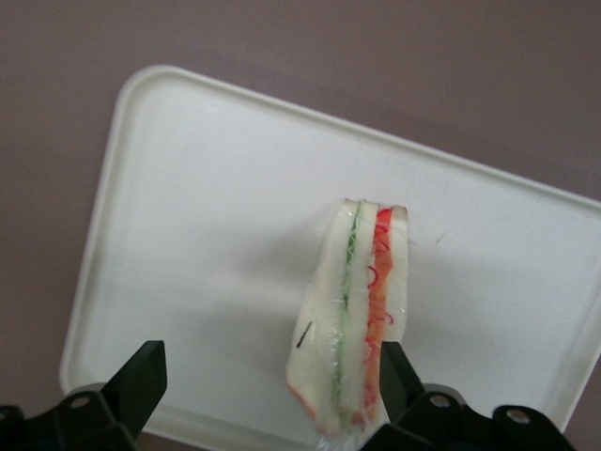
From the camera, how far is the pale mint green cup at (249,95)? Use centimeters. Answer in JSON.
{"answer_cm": null}
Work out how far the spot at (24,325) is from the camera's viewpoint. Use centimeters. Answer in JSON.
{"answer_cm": 28.1}
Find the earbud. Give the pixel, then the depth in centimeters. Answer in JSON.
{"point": null, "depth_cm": null}
